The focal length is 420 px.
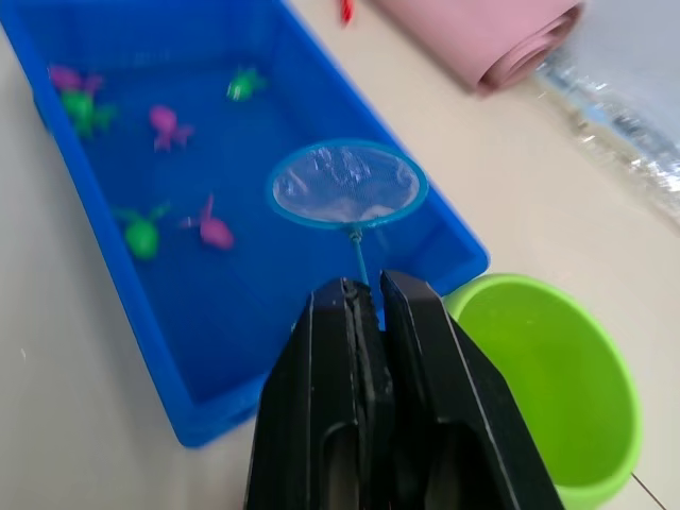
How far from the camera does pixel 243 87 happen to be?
352mm

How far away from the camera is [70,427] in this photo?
8.68 inches

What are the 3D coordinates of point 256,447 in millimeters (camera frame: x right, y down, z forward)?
(-12, 28, 60)

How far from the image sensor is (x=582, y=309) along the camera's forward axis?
220mm

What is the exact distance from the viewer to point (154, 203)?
0.899 feet

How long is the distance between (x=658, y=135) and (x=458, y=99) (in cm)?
27.6

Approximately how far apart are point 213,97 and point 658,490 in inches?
17.31

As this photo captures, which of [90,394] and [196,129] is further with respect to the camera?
[196,129]

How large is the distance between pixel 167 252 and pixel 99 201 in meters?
0.064

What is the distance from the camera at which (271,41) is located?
350 mm

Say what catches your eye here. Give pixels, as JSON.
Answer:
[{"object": "green bucket", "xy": [553, 372]}]

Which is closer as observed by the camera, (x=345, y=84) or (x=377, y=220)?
(x=377, y=220)

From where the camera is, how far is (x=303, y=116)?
35.3cm

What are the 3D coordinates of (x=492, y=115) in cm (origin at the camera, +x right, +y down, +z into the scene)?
(18.2, -16.3, 49.1)

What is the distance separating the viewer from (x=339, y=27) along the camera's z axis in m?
0.484

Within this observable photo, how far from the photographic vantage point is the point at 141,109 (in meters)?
0.310

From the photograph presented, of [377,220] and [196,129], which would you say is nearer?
[377,220]

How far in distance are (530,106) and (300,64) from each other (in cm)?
33.9
